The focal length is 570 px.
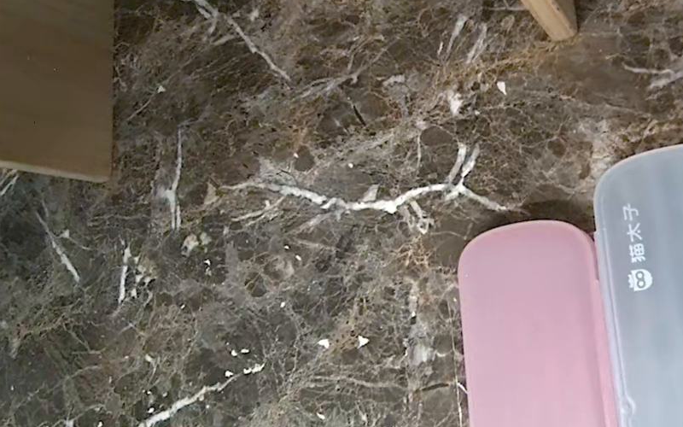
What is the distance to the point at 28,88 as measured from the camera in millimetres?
486

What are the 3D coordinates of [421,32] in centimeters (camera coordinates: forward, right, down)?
(35.6, 5.2, -10.5)

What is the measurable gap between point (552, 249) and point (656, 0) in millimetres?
135

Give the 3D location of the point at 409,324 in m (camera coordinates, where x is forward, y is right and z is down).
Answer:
(0.340, 0.042, 0.061)

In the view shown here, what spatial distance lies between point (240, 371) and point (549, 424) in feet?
0.719

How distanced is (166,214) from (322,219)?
0.145 m

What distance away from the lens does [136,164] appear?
50.9cm

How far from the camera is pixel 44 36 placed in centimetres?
50.1

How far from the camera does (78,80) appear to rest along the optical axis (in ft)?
1.695

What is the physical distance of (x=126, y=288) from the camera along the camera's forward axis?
49.7 centimetres

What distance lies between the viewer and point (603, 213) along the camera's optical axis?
0.261 meters

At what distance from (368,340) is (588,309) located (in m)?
0.140

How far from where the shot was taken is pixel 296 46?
41.9 centimetres

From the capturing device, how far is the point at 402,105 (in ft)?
1.180

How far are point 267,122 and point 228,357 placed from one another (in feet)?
0.495

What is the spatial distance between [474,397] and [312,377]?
0.119 metres

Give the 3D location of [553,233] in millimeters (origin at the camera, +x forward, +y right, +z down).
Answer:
(277, 108, 10)

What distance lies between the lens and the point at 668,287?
9.36 inches
